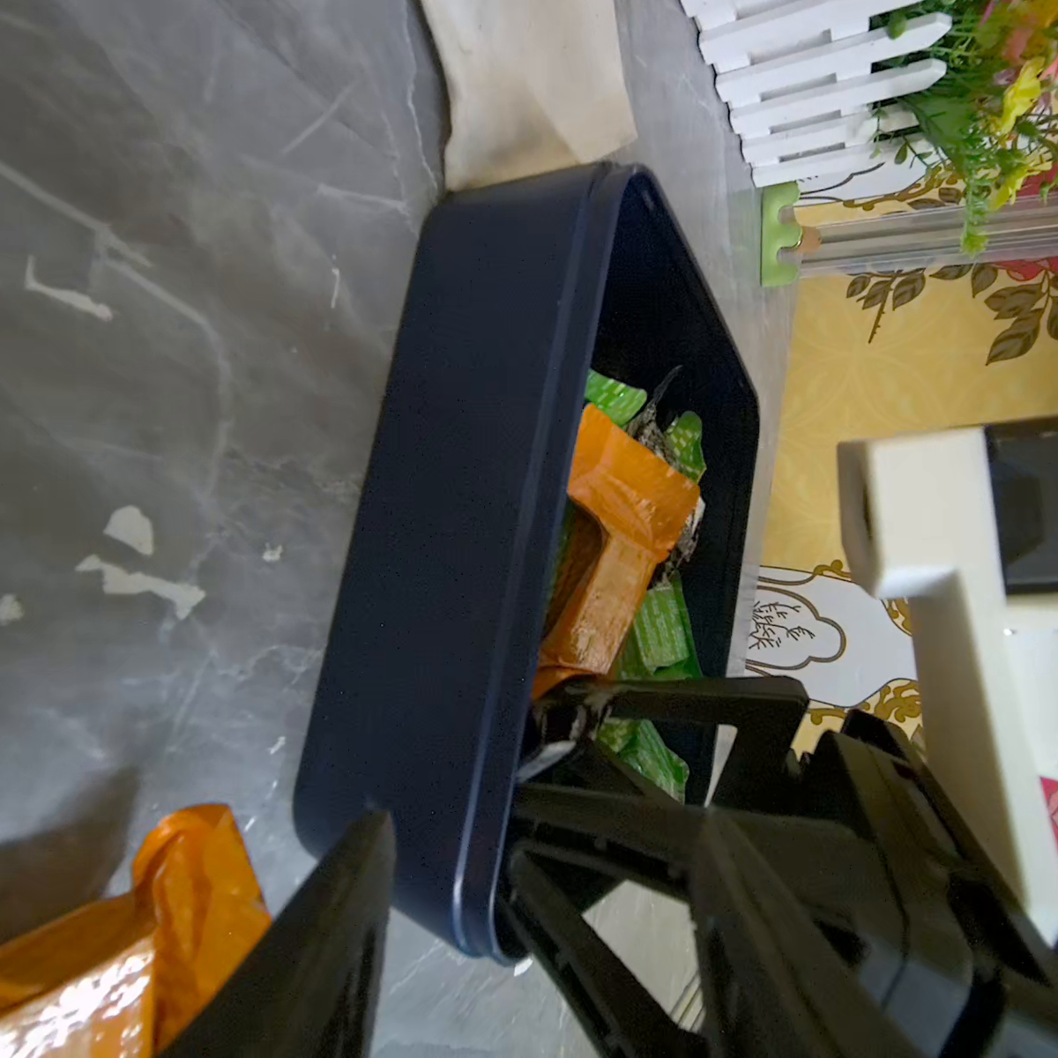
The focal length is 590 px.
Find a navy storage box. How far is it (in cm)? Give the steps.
Pixel: (554, 280)
Edges: (459, 949), (638, 166)
Size in pixels = √((638 − 459)² + (949 − 166)²) = 803 px
Physical size ≈ 17.6 cm
Distance = focal length × physical size / size in pixels = 590 × 17.6 / 803 = 12.9 cm
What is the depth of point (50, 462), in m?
0.100
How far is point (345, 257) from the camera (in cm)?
14.8
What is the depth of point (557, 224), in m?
0.143
